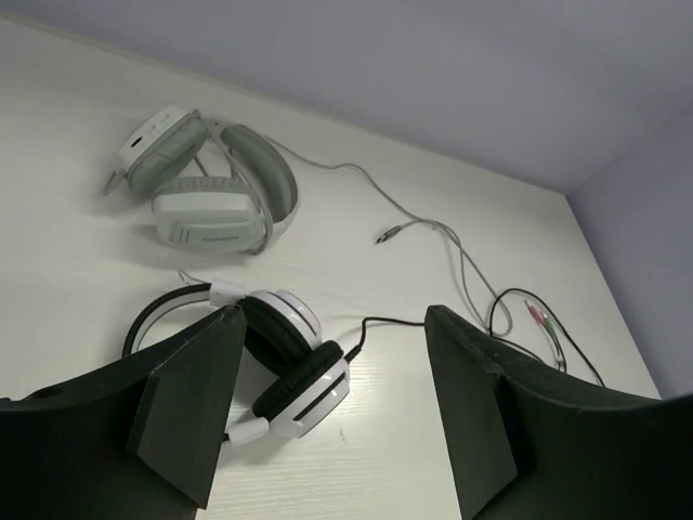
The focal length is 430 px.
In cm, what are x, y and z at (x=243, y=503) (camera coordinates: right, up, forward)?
(-9.7, -21.5, 38.1)

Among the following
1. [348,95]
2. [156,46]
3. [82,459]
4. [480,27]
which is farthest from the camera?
[348,95]

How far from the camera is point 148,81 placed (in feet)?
1.89

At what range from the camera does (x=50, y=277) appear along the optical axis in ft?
1.31

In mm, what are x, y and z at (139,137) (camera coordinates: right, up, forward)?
(-214, 131, 427)

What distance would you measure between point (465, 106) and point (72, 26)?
0.61 meters

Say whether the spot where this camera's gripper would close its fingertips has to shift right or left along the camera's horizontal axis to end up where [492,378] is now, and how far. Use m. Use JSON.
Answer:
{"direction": "right", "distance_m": 0.033}

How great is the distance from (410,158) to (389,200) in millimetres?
136

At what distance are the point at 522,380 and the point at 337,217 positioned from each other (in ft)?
1.79

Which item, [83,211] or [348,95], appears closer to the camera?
[83,211]

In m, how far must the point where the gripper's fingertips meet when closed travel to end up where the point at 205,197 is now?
0.31

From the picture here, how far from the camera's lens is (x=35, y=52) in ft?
1.69

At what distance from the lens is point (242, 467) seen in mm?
395

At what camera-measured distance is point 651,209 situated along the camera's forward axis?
33.48 inches

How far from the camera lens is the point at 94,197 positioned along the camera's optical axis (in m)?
0.46

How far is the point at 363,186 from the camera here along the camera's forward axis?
674 mm

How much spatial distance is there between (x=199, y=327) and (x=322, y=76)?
633 mm

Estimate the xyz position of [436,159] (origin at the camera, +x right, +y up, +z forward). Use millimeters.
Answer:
(168, 205, 816)

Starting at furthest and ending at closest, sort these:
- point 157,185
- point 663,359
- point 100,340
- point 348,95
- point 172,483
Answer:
point 663,359
point 348,95
point 157,185
point 100,340
point 172,483

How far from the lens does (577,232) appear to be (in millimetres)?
937

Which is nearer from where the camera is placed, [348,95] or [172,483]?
[172,483]

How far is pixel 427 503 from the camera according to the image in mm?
462

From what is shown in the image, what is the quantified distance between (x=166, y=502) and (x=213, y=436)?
28 millimetres

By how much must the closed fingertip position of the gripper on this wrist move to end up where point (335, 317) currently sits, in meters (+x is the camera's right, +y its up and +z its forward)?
(-0.012, -0.048, 0.377)

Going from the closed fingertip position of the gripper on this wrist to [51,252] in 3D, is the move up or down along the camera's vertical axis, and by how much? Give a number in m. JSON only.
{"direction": "up", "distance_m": 0.029}

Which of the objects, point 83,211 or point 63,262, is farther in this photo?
point 83,211
